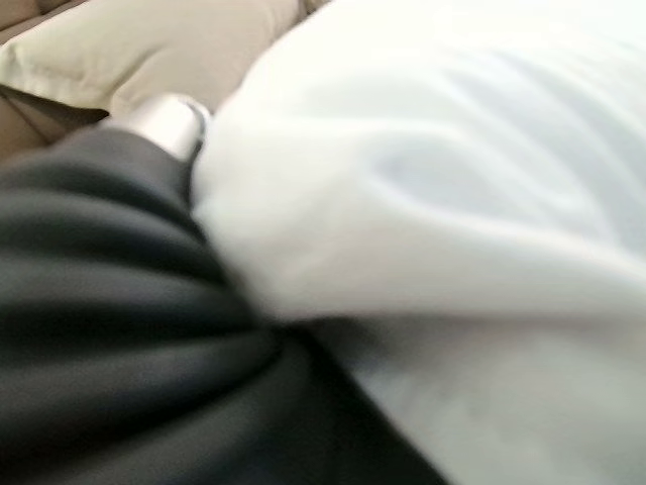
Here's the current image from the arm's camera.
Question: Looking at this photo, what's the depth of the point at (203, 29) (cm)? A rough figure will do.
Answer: 51

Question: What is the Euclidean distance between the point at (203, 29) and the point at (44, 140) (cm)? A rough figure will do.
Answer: 32

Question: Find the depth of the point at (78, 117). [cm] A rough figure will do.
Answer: 53

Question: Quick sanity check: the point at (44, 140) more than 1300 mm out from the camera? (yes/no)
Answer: No

